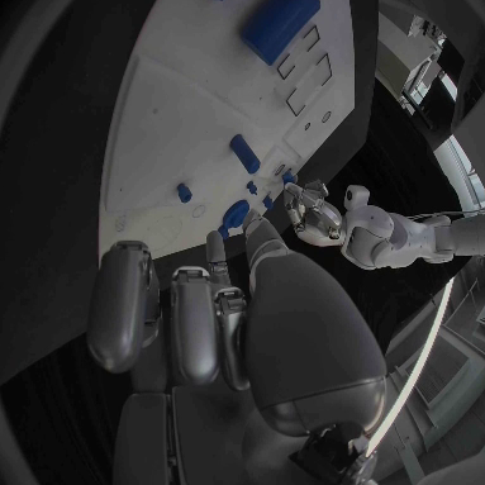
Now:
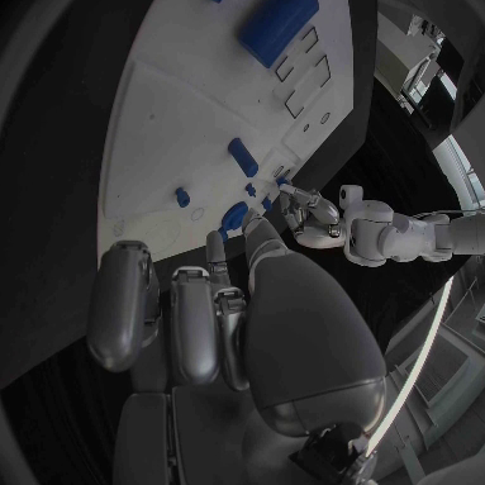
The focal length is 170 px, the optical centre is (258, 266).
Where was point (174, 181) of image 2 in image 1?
[176, 177]
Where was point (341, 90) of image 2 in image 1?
[342, 89]
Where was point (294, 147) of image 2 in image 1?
[295, 145]
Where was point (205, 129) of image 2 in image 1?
[208, 125]
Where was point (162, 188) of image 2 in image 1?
[164, 183]
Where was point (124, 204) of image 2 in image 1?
[126, 198]
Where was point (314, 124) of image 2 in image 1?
[315, 123]
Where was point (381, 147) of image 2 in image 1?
[382, 148]
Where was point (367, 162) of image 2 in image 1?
[368, 163]
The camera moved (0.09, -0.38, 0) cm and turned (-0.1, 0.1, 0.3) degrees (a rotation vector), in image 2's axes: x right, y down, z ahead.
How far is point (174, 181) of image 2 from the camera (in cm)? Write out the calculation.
Same point in image 1: (176, 177)
Lens distortion: too large to triangulate
Depth by eye ≈ 15.0 cm
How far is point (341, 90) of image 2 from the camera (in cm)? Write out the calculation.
Same point in image 1: (342, 89)
Lens distortion: too large to triangulate
Depth by eye ≈ 20.5 cm
